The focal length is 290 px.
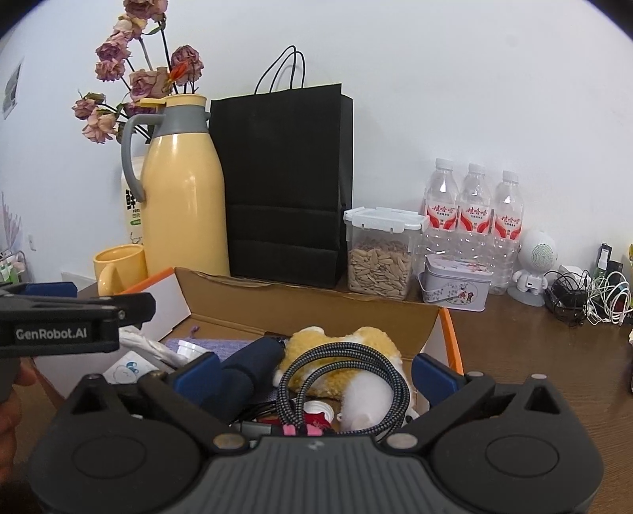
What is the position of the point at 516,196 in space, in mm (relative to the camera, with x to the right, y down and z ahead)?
(348, -156, 412)

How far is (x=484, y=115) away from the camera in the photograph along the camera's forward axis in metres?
0.407

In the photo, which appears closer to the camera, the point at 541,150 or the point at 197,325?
the point at 197,325

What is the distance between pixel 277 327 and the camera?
1.098 ft

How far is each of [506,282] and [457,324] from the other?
17.6 cm

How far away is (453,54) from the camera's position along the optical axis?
0.374 meters

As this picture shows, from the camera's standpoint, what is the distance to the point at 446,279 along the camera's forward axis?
16.16 inches

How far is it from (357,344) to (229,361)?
0.320 feet

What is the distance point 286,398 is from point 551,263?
511 mm

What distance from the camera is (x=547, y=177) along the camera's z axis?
0.407 meters

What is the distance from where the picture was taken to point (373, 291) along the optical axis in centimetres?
45.3

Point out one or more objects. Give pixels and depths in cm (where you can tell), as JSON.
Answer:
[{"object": "brown table", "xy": [534, 356], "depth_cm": 30.0}, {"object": "yellow plush toy", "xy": [374, 339], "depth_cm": 23.9}, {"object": "braided cable", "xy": [340, 380]}, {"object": "dark blue folded umbrella", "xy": [245, 372], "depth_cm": 19.3}, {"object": "tin", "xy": [455, 285], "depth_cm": 40.9}]

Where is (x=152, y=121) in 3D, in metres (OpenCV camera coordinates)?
(-0.231, -0.231, 0.319)

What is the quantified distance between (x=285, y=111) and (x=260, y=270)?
27.8 centimetres

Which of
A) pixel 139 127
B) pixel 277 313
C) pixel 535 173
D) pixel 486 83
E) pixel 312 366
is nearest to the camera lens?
pixel 312 366

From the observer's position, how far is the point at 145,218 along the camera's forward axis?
37.2 cm

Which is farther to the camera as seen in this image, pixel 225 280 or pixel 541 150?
pixel 541 150

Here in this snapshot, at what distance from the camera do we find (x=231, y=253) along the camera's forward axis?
0.524 meters
